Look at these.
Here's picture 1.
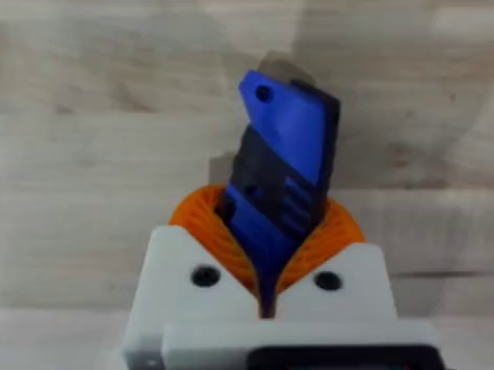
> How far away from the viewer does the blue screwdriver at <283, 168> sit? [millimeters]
about 170 millimeters
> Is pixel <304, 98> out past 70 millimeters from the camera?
yes
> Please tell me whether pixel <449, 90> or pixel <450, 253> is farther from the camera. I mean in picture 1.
pixel <450, 253>
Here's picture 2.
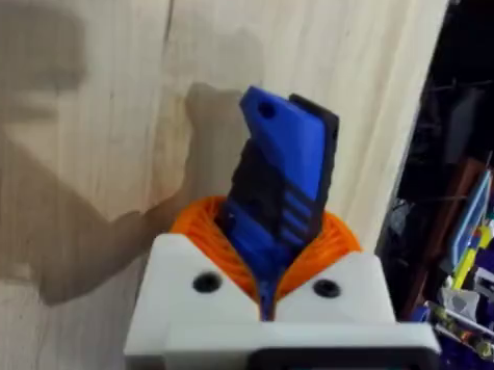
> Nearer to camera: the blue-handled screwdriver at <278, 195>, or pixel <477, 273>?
the blue-handled screwdriver at <278, 195>
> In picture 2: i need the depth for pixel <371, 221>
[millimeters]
about 412 millimeters
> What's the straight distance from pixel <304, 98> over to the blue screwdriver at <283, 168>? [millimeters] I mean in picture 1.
about 33 millimeters
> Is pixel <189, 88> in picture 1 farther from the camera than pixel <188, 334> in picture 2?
yes
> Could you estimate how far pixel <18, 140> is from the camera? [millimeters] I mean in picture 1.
about 217 millimeters
